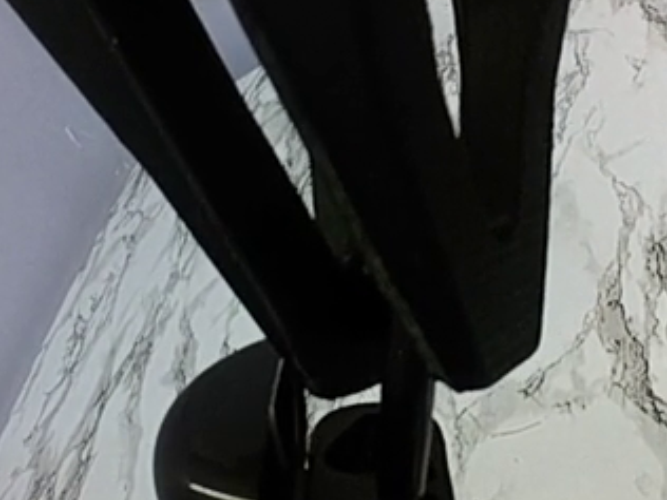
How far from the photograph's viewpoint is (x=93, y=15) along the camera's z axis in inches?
2.68

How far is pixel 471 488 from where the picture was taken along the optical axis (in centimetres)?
28.0

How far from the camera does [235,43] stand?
84.5cm

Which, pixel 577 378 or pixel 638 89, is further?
pixel 638 89

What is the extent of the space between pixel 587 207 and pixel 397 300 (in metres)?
0.288

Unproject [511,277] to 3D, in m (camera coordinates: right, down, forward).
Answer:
(0.019, 0.003, 0.074)

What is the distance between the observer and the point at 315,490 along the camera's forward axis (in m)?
0.090

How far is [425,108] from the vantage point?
0.203 ft

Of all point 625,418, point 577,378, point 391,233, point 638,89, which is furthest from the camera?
point 638,89

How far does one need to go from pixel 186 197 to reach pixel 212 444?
0.032 m

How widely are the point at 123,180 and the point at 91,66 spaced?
0.880m

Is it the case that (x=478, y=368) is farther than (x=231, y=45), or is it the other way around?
(x=231, y=45)

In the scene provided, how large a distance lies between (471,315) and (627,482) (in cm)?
20.5

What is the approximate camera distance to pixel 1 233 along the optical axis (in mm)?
756

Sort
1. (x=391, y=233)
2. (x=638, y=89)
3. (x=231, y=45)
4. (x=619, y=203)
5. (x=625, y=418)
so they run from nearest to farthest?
(x=391, y=233), (x=625, y=418), (x=619, y=203), (x=638, y=89), (x=231, y=45)

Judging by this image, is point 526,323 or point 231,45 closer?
point 526,323

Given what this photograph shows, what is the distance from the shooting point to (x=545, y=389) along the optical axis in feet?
0.940

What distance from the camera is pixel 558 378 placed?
0.932 ft

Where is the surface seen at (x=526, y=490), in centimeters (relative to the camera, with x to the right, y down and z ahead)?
(7.5, 9.5, 26.2)

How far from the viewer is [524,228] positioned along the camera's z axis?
7.5cm

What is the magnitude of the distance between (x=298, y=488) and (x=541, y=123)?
0.180 ft

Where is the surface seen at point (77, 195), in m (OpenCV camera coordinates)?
(-0.321, -0.066, 0.852)

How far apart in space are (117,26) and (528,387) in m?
0.261
